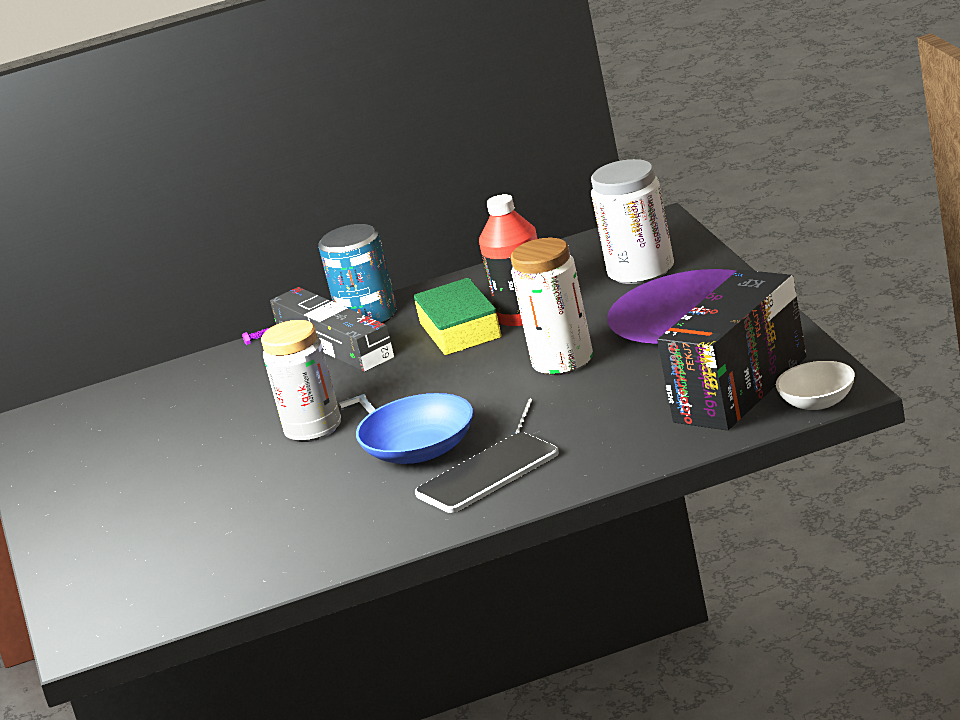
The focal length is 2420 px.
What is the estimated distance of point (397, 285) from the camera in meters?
3.294

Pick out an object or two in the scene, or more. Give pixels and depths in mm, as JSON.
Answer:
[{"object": "bowl", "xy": [815, 384], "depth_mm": 2531}, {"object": "can", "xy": [358, 271], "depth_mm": 2873}]

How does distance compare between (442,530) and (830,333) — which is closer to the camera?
(442,530)

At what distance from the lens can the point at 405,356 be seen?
2817 millimetres

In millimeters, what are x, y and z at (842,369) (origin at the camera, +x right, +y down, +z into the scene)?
(378, 10, 2517)

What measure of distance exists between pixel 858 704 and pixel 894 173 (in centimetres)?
187.9

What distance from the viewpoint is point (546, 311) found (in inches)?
104.29

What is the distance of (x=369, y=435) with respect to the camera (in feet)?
8.562

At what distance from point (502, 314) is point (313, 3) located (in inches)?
21.68

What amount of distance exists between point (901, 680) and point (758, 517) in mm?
539

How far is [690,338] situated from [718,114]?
3.103 metres

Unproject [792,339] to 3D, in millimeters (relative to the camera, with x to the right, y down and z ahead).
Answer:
(333, -22, 2577)

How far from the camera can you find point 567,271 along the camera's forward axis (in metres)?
2.641

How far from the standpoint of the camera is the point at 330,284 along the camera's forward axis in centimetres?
289.9

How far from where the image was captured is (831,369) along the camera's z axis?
2.527 meters

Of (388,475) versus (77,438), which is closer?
(388,475)

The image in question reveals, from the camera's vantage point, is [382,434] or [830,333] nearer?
[382,434]

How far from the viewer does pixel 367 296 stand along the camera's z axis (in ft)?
9.474
